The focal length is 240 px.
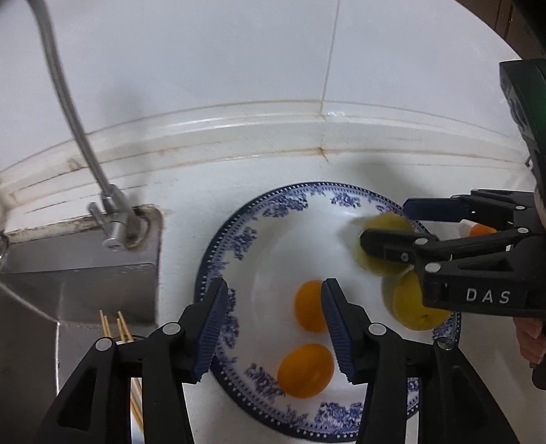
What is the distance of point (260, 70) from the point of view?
0.677ft

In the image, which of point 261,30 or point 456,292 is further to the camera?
point 261,30

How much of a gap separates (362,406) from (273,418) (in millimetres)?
60

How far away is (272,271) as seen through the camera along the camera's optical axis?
0.182 metres

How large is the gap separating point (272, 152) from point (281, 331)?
0.199 metres

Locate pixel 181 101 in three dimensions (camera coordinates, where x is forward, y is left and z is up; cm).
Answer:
(21.4, 9.5, 12.4)

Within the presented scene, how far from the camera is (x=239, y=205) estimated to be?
0.229 metres

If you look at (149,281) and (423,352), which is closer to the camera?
(423,352)

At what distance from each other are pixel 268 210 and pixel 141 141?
0.532ft

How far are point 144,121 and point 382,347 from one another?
0.909 ft

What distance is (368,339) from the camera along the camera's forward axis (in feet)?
0.238

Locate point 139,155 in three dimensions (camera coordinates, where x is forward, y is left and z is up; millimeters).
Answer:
(236, 152, 75)

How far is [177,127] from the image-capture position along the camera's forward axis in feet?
0.755

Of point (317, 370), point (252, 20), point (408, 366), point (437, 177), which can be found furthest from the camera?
point (437, 177)

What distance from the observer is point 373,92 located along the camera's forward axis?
9.54 inches

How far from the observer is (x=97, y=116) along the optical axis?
7.58 inches

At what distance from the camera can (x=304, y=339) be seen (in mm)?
152
